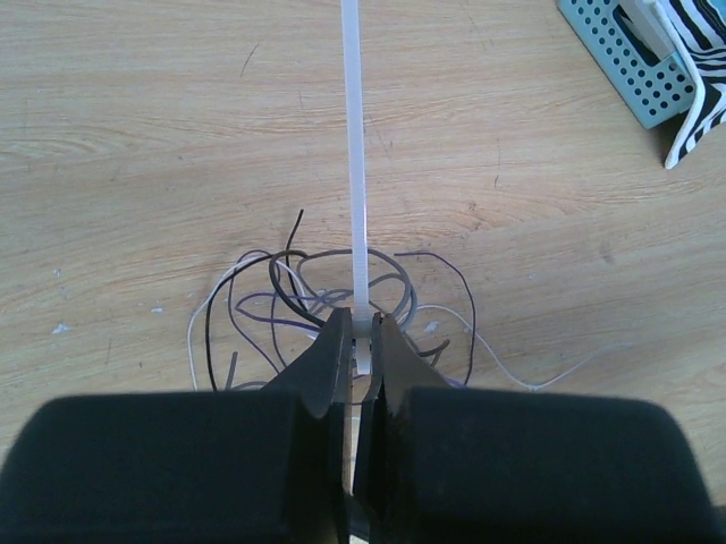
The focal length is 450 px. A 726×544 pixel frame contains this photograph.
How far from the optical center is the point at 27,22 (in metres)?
0.37

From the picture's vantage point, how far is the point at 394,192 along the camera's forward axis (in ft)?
1.40

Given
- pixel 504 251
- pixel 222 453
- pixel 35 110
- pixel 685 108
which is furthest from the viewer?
pixel 685 108

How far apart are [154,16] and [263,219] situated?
0.22m

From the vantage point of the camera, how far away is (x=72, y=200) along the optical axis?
34.9 cm

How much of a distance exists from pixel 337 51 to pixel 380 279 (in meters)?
0.24

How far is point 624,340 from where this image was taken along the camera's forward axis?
1.501 feet

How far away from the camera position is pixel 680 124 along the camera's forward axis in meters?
0.55

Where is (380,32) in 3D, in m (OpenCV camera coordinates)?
(0.018, -0.254, 0.464)

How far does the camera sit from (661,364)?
0.46 m

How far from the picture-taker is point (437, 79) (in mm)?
470

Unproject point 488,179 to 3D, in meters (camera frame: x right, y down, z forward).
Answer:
(0.129, -0.097, 0.458)

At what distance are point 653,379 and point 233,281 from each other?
43.2cm

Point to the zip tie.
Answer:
(354, 159)

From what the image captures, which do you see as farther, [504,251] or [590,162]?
[590,162]

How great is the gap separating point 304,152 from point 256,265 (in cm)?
11.7

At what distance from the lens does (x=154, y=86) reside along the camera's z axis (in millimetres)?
387

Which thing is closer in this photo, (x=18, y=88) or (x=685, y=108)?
(x=18, y=88)
